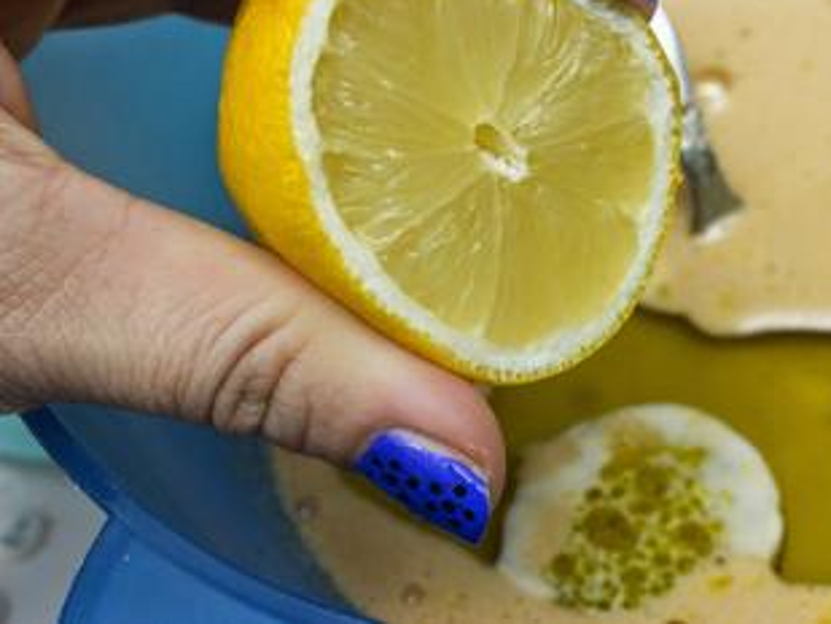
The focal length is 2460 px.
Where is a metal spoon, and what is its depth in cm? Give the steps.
Pixel: (695, 143)
Edge pixels: (660, 9), (714, 224)
Size in pixels = √((714 - 660)² + (224 - 9)²) = 222 px
Real size ≈ 3.5 cm
Depth = focal length × real size / size in pixels = 2460 × 3.5 / 222 = 38.8 cm
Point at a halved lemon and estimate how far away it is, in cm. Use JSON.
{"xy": [450, 133], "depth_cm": 29.4}
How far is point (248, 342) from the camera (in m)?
0.279
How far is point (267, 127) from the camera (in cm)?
28.4
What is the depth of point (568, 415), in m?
0.363
